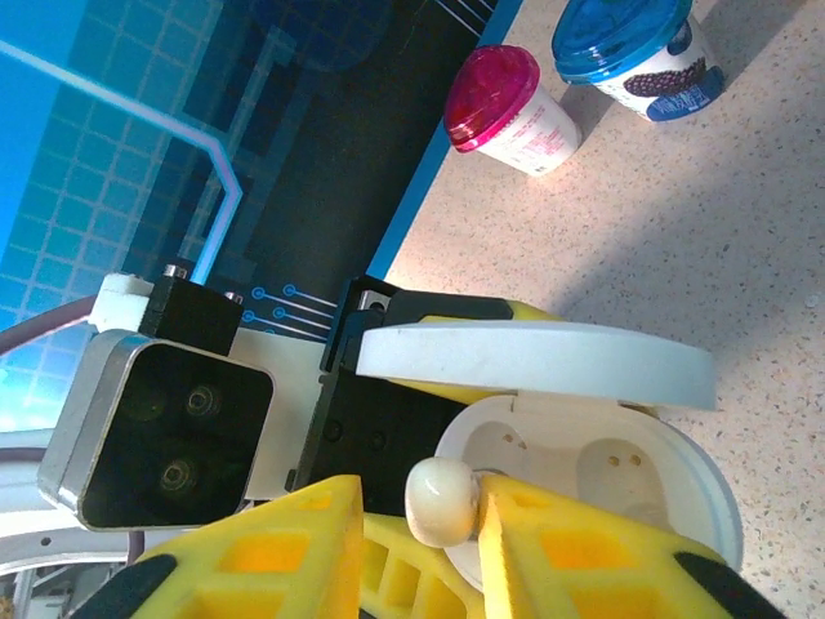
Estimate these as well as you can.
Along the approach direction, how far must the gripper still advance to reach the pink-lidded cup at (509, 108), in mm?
380
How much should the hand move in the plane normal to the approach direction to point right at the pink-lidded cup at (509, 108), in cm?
right: 7.6, up: 4.1
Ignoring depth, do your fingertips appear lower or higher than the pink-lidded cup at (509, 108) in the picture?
lower
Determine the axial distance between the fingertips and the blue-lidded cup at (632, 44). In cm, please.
30.9
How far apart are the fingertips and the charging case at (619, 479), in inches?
1.4
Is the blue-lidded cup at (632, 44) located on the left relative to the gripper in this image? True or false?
false
